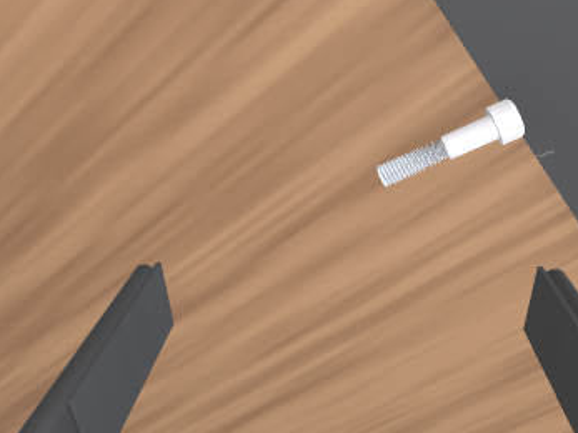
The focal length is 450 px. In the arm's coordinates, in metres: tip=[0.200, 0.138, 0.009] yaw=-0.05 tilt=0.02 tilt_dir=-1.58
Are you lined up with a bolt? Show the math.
Bolt: at (458, 142)
Where the gripper would land: (346, 217)
Gap right in the image: about 0.026 m
Gap up in the image: about 0.025 m
Image right, in the arm's axes = (cos(yaw), sin(yaw)) = (cos(-0.05), sin(-0.05)) = (0.999, -0.050)
Image up, in the arm's axes = (-sin(yaw), cos(yaw)) = (0.050, 0.999)
Move = gap right * image right + gap up * image up = 0.026 * (0.999, -0.050) + 0.025 * (0.050, 0.999) = (0.027, 0.024) m
Goal = tip + move = (0.200, 0.138) + (0.027, 0.024) = (0.227, 0.162) m
Distance to move = sqrt(0.027^2 + 0.024^2) = 0.036 m
Lined up (within 0.02 m)? 0.036 >= 0.02, so no
